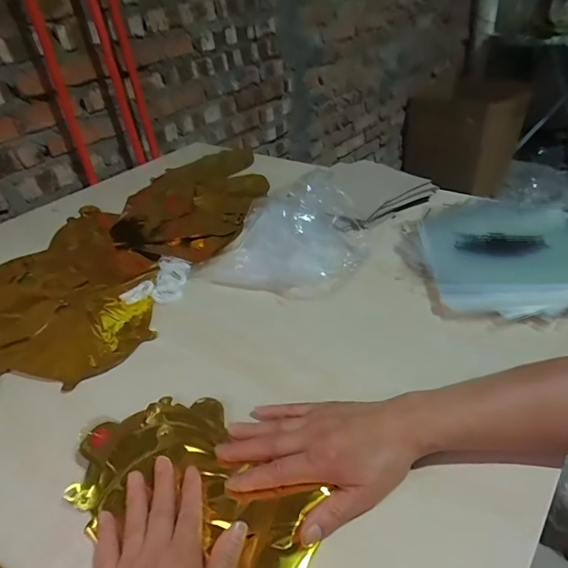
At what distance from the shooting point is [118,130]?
1.051 metres

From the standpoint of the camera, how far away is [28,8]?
0.829 meters

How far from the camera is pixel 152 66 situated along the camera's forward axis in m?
1.082

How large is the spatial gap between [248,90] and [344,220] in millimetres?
911

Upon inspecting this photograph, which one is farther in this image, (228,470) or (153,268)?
(153,268)

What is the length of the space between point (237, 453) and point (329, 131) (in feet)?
5.328

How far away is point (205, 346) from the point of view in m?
0.494

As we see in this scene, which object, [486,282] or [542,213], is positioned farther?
[542,213]

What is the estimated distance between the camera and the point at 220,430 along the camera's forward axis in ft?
1.275

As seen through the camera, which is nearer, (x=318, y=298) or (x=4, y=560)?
(x=4, y=560)

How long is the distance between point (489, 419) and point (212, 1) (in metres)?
1.282

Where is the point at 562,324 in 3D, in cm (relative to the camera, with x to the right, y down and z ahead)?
(31.2, 4.6, 45.9)

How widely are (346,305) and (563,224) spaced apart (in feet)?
1.130

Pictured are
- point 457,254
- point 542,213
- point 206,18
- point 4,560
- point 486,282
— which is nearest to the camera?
point 4,560

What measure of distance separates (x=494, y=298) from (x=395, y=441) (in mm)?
251

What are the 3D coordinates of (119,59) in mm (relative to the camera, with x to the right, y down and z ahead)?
(-402, -547, 1000)

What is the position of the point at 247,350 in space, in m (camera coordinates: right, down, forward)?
(-0.044, 0.079, 0.483)

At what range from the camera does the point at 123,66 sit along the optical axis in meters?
1.009

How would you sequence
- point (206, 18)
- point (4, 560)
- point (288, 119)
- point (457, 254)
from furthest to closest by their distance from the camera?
point (288, 119) → point (206, 18) → point (457, 254) → point (4, 560)

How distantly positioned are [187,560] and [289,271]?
0.367m

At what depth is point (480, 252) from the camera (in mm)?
563

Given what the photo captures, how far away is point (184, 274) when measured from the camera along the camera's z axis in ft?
1.992

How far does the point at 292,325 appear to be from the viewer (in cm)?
50.6
